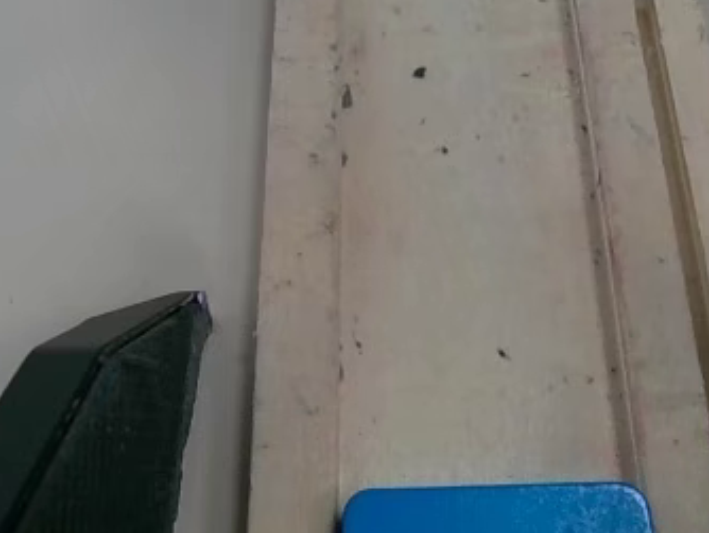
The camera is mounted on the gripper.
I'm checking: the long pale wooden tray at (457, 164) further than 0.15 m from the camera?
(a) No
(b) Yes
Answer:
a
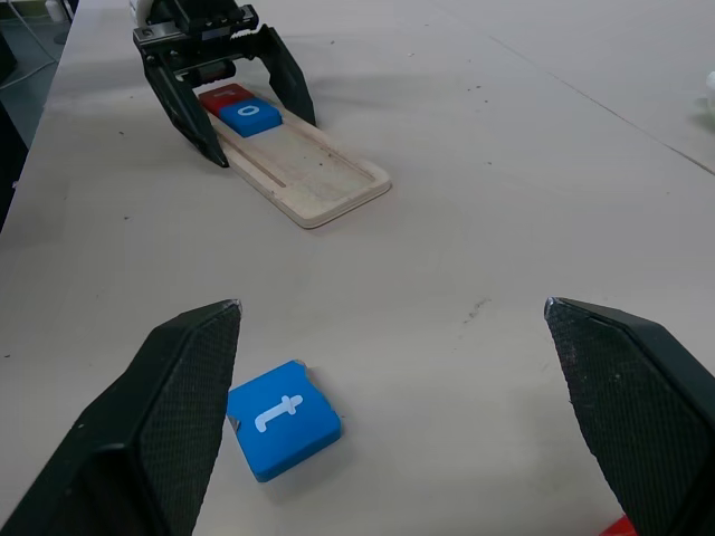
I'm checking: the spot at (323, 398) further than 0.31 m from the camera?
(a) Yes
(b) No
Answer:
b
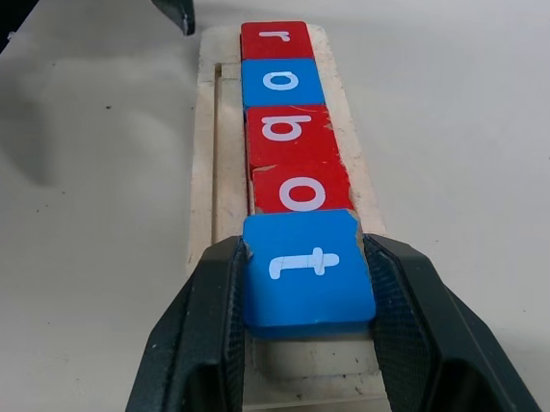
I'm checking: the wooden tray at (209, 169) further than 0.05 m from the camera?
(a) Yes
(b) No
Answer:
a
